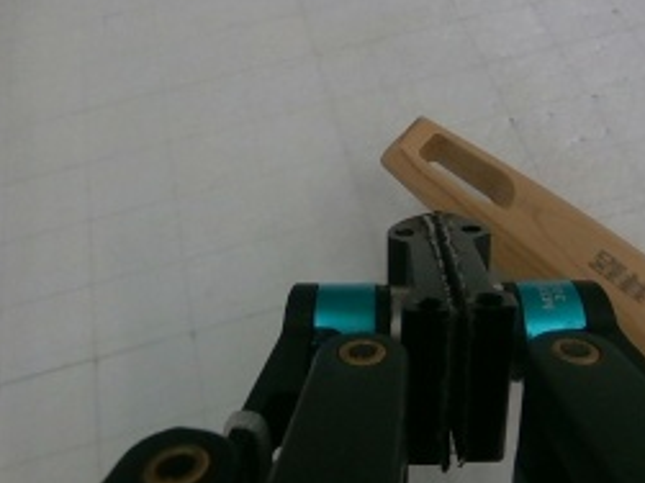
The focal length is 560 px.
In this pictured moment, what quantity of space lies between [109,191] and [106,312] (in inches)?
1.42

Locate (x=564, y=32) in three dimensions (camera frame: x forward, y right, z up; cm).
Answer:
(16.4, 7.4, 6.4)

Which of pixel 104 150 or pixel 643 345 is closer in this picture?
pixel 643 345

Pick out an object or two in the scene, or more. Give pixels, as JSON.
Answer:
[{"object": "handle", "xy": [602, 268]}]

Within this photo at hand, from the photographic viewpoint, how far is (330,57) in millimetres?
171

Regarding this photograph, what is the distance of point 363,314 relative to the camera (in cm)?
8.1

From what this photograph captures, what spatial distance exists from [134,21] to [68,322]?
4.13 inches

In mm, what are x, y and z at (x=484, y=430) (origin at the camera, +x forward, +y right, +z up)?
(75, 22, -26)

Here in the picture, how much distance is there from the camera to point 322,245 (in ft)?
0.464

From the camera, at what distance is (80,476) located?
12.4 centimetres

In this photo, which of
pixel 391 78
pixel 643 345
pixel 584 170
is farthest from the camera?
pixel 391 78

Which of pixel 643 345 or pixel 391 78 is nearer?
pixel 643 345

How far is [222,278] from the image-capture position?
0.141 metres

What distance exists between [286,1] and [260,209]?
0.080 m

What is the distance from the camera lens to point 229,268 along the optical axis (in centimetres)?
14.2

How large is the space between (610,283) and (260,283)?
0.080 meters

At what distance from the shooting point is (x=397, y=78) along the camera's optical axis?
0.164m

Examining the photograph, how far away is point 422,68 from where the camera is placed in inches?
6.48
